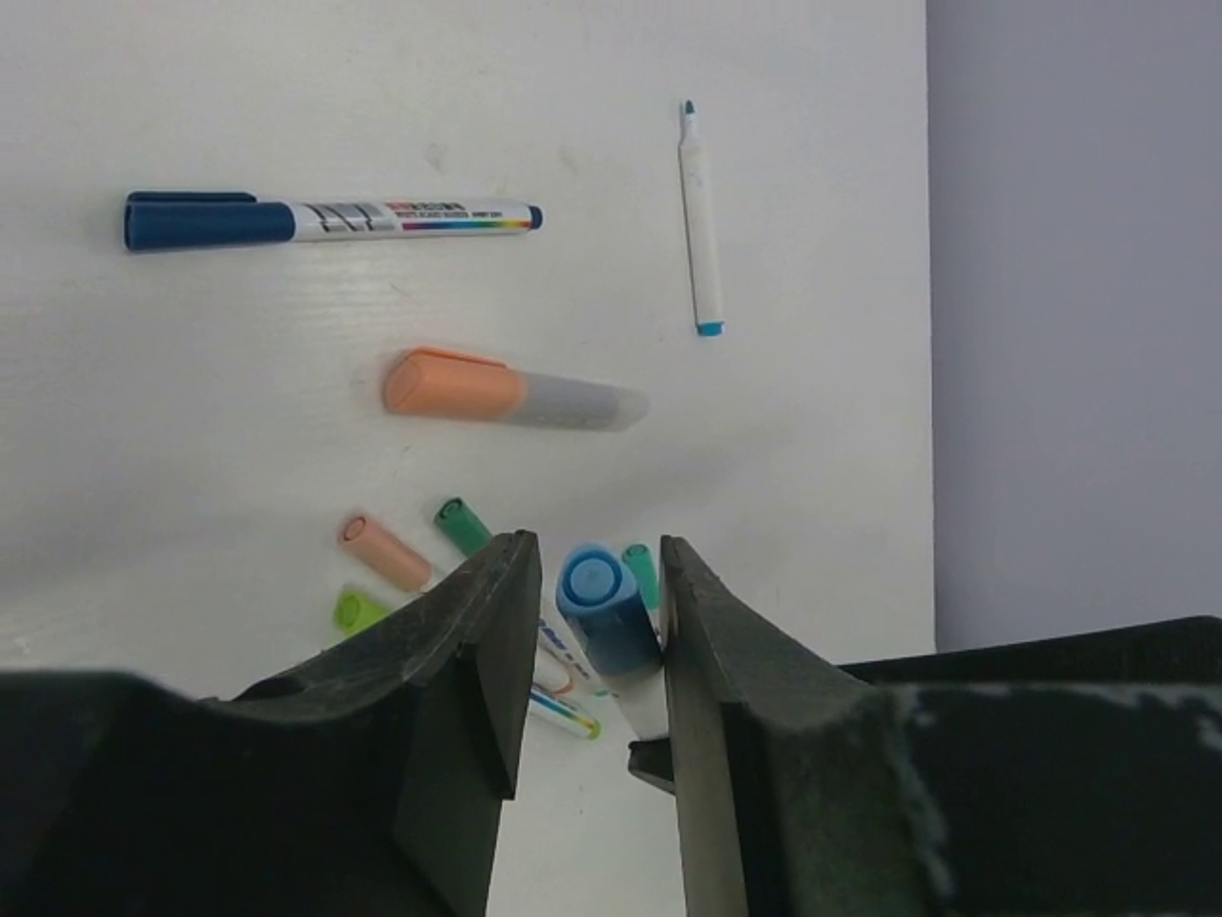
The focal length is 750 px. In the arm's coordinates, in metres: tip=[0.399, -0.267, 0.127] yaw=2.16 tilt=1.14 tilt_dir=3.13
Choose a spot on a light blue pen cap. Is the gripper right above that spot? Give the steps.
Light blue pen cap: at (600, 602)
Spot straight below the gripper: (306, 506)
Error right in the image: about -0.024 m (as if seen from straight overhead; perspective puts the point's pixel right of the landing spot)
Error up in the image: about -0.004 m
Image right, in the arm's axes = (cos(yaw), sin(yaw)) = (cos(2.16), sin(2.16)) = (-0.556, 0.831)
Image up, in the arm's axes = (-sin(yaw), cos(yaw)) = (-0.831, -0.556)
Move = error right * image right + error up * image up = -0.024 * (-0.556, 0.831) + (-0.004) * (-0.831, -0.556) = (0.017, -0.018) m
Goal = tip + move = (0.399, -0.267) + (0.017, -0.018) = (0.416, -0.285) m
Distance to move = sqrt(0.017^2 + (-0.018)^2) = 0.025 m
Lined up (within 0.02 m)? 0.025 >= 0.02, so no
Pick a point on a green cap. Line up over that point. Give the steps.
Green cap: at (455, 520)
Spot straight below the gripper: (306, 506)
Error right in the image: about 0.051 m
Error up in the image: about -0.008 m
Image right, in the arm's axes = (cos(yaw), sin(yaw)) = (cos(2.16), sin(2.16)) = (-0.556, 0.831)
Image up, in the arm's axes = (-sin(yaw), cos(yaw)) = (-0.831, -0.556)
Move = error right * image right + error up * image up = 0.051 * (-0.556, 0.831) + (-0.008) * (-0.831, -0.556) = (-0.022, 0.047) m
Goal = tip + move = (0.399, -0.267) + (-0.022, 0.047) = (0.377, -0.220) m
Distance to move = sqrt((-0.022)^2 + 0.047^2) = 0.052 m
Lined up to begin with (within 0.02 m)? 0.052 >= 0.02, so no
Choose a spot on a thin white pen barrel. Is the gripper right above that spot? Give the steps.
Thin white pen barrel: at (558, 402)
Spot straight below the gripper: (306, 506)
Error right in the image: about 0.089 m
Error up in the image: about 0.033 m
Image right, in the arm's axes = (cos(yaw), sin(yaw)) = (cos(2.16), sin(2.16)) = (-0.556, 0.831)
Image up, in the arm's axes = (-sin(yaw), cos(yaw)) = (-0.831, -0.556)
Move = error right * image right + error up * image up = 0.089 * (-0.556, 0.831) + 0.033 * (-0.831, -0.556) = (-0.077, 0.056) m
Goal = tip + move = (0.399, -0.267) + (-0.077, 0.056) = (0.322, -0.211) m
Distance to move = sqrt((-0.077)^2 + 0.056^2) = 0.095 m
Lined up (within 0.02 m)? 0.095 >= 0.02, so no
